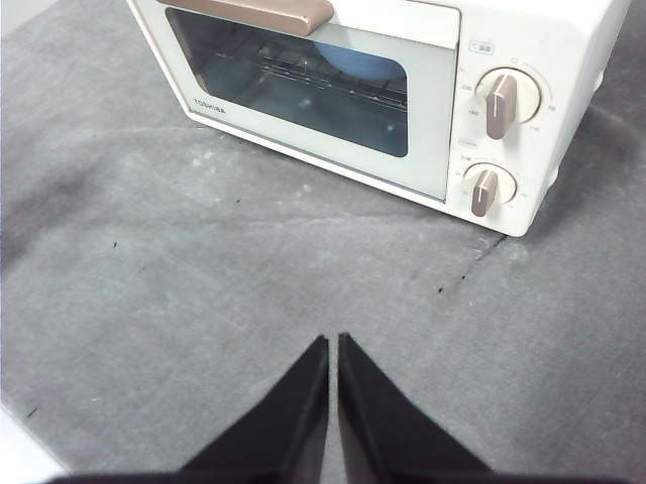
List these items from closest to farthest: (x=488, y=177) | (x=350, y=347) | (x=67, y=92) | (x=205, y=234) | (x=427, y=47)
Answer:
(x=350, y=347), (x=427, y=47), (x=488, y=177), (x=205, y=234), (x=67, y=92)

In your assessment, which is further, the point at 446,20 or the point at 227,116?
the point at 227,116

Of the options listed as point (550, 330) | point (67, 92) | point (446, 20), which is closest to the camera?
point (446, 20)

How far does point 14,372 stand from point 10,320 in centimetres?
5.5

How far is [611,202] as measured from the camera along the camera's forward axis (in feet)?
1.277

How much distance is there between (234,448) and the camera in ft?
0.236

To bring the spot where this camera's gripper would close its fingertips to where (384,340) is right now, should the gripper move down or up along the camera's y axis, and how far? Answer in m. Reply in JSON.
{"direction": "down", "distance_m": 0.047}

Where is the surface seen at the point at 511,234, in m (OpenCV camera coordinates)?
(0.139, -0.005, 0.352)

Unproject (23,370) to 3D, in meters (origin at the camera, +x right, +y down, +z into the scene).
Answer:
(-0.256, 0.108, 0.380)

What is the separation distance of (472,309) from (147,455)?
0.262 meters

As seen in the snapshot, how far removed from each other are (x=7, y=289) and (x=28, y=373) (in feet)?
0.329

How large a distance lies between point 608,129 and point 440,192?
20.1 cm

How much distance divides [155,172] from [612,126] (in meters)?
0.463

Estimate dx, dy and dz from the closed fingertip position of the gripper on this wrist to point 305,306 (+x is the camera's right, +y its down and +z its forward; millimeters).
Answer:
(-22, 25, 253)

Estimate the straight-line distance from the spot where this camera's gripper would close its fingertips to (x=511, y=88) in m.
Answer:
0.192

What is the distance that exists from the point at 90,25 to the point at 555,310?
755 mm

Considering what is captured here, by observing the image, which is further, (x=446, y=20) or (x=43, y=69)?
(x=43, y=69)

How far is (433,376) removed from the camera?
329 mm

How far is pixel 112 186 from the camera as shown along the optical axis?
19.38 inches

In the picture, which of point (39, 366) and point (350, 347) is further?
point (39, 366)

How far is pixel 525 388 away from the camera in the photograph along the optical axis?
31.5 centimetres

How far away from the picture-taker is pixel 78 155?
20.83 inches

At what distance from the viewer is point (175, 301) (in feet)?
1.304

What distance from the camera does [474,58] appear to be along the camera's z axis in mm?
252

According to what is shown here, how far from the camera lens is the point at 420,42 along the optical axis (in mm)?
267

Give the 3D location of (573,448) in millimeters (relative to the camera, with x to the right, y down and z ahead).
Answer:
(155, 133, 291)

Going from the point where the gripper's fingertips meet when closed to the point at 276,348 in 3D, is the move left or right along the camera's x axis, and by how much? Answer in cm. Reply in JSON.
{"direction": "left", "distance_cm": 4.4}
